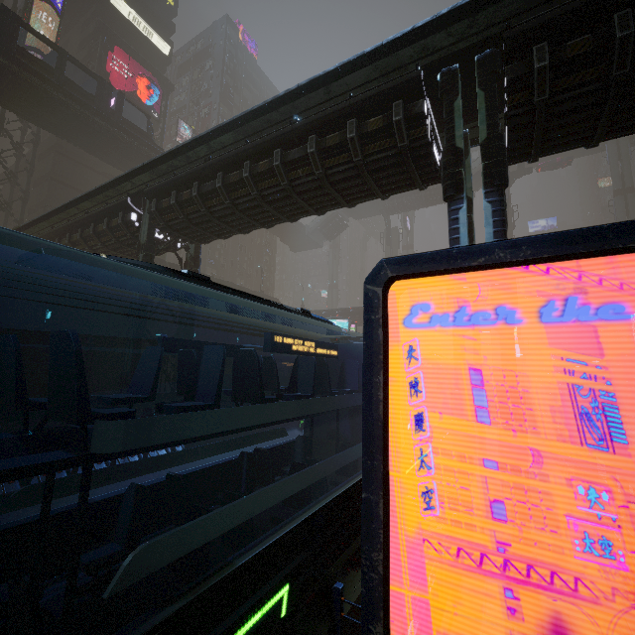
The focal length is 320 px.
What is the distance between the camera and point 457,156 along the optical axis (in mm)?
7914

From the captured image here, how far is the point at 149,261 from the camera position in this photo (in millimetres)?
14281

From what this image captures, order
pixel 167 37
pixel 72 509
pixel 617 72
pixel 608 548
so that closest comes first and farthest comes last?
pixel 72 509
pixel 617 72
pixel 608 548
pixel 167 37

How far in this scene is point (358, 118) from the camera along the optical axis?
9258 millimetres

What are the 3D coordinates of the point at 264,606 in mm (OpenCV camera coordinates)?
(-555, 3026, 3322)

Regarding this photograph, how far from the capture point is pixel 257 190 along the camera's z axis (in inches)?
448

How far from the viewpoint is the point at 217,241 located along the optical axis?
4828 centimetres

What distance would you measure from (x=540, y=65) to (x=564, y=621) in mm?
10672

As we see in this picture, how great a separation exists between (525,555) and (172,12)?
66079mm

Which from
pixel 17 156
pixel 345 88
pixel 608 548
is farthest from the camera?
pixel 17 156

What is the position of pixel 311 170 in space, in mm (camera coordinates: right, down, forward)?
(-207, -4724, 10180)

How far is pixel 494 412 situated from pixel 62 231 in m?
38.2

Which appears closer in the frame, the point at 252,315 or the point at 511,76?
the point at 252,315

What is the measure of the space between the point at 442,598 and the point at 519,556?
71.8 inches

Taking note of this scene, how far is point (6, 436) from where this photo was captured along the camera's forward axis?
3080 millimetres

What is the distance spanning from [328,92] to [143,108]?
4034 centimetres

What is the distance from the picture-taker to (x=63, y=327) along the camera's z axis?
22.6m

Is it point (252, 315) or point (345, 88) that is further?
point (345, 88)

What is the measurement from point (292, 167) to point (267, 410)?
8.99 metres

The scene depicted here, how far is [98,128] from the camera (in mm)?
26203

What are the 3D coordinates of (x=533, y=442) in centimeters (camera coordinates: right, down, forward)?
(1359, 784, 2000)

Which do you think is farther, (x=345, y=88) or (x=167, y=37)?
(x=167, y=37)

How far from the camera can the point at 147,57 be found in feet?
138
